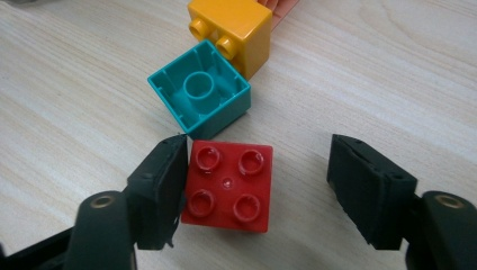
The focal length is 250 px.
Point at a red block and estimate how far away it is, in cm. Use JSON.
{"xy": [228, 177], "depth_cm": 8.3}
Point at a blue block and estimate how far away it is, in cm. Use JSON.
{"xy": [200, 87], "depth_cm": 10.6}
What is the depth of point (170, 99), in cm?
10.9
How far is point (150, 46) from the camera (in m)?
0.137
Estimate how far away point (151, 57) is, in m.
0.134
